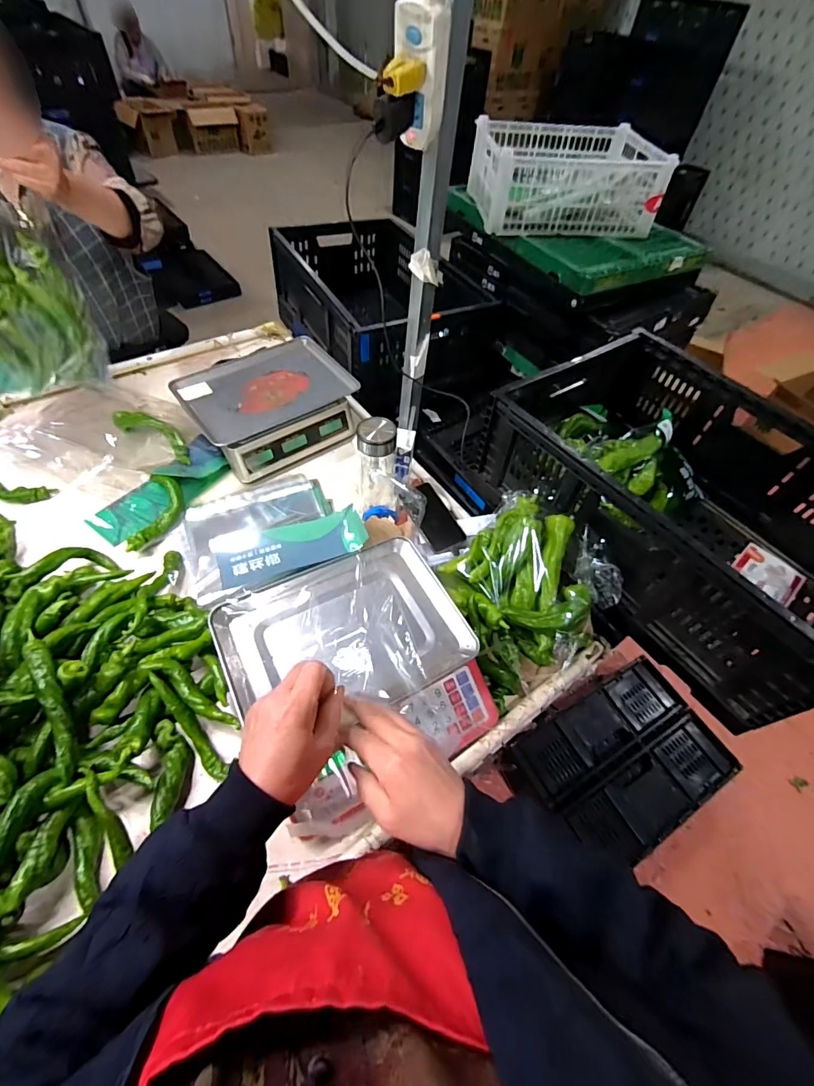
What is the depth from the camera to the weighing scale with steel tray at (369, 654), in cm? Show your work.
Edges: (241, 594), (353, 833)
Actual size across the line of sight ~ 37.9 cm
Size in the image = sqrt((353 - 241)**2 + (833 - 594)**2) = 264 px
Focal length ~ 440 px
Distance from the camera = focal length * actual size / size in the image = 440 * 37.9 / 264 = 63.2 cm
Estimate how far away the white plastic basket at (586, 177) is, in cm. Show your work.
Edges: (469, 170), (670, 182)
Actual size across the line of sight ~ 49.3 cm
Size in the image = sqrt((670 - 469)**2 + (182 - 170)**2) = 201 px
Distance from the camera = focal length * actual size / size in the image = 440 * 49.3 / 201 = 107.9 cm
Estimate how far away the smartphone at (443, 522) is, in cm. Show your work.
Edges: (420, 483), (459, 549)
Actual size across the line of sight ~ 14.2 cm
Size in the image = sqrt((459 - 420)**2 + (549 - 483)**2) = 77 px
Distance from the camera = focal length * actual size / size in the image = 440 * 14.2 / 77 = 81.1 cm
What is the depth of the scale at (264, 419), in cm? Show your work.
Edges: (205, 436), (351, 375)
Actual size across the line of sight ~ 34.8 cm
Size in the image = sqrt((351 - 205)**2 + (436 - 375)**2) = 158 px
Distance from the camera = focal length * actual size / size in the image = 440 * 34.8 / 158 = 96.9 cm
